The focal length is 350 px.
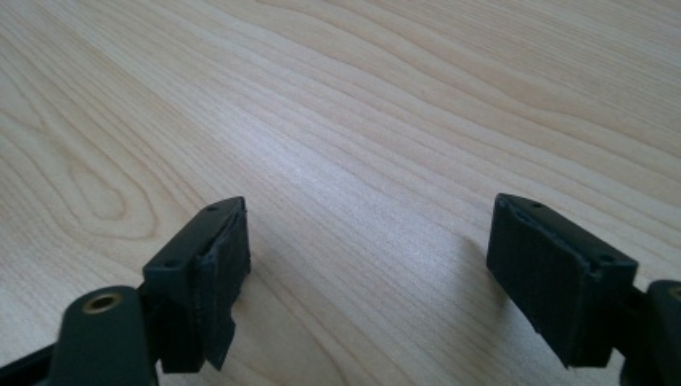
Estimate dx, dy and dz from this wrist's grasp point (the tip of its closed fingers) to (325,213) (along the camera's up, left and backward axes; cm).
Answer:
(0.2, 1.4, -0.4)

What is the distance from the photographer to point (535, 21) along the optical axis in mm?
160

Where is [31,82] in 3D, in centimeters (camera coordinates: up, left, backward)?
(4.7, 13.0, -14.7)

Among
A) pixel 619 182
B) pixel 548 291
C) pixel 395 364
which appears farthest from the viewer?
pixel 619 182

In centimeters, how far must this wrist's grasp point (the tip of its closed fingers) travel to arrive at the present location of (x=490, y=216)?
4.1

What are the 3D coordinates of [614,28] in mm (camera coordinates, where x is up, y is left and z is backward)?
(75, -125, -157)

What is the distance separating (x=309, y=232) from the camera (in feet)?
0.37

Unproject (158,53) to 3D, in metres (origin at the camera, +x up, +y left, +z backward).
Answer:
(0.062, 0.080, -0.154)

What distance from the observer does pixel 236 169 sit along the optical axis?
0.12m

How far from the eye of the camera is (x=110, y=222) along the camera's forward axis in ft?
0.38

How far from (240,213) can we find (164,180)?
0.170ft

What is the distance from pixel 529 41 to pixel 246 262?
0.497 feet

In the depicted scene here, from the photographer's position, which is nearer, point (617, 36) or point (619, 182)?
point (619, 182)

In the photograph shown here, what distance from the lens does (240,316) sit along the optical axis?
4.02 inches

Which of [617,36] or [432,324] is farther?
[617,36]

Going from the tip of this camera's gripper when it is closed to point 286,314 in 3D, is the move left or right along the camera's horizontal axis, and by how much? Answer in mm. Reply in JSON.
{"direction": "left", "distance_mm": 24}

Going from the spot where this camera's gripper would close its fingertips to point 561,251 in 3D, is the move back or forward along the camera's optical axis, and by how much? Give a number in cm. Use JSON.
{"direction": "back", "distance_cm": 4.5}

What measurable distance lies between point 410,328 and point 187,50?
145 millimetres

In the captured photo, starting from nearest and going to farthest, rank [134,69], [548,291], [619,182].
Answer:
[548,291], [619,182], [134,69]

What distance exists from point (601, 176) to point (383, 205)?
0.08m

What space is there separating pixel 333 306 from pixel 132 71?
13.0cm

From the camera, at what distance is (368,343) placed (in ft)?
0.32

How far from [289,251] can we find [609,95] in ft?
0.45

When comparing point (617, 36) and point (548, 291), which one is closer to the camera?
point (548, 291)

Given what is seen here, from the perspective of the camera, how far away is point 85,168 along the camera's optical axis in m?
0.13

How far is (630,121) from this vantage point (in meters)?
0.13

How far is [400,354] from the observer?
9.7 cm
